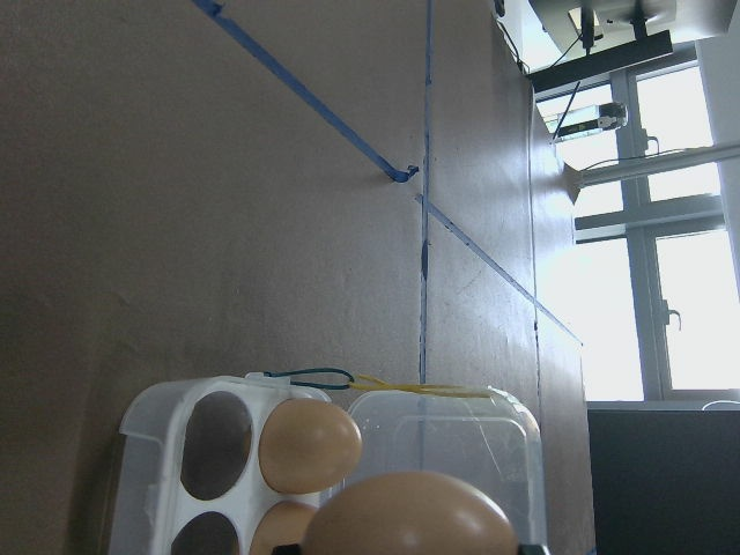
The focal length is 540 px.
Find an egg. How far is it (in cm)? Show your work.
Location: (309, 439)
Edges: (259, 446), (361, 446)
Size in pixels = 361 - 259 = 102 px
Real size ~ 4.6 cm
Depth = focal length * real size / size in pixels = 540 * 4.6 / 102 = 24.4 cm
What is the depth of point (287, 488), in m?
0.242
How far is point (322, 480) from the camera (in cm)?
24.1
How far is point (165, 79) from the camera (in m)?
0.255
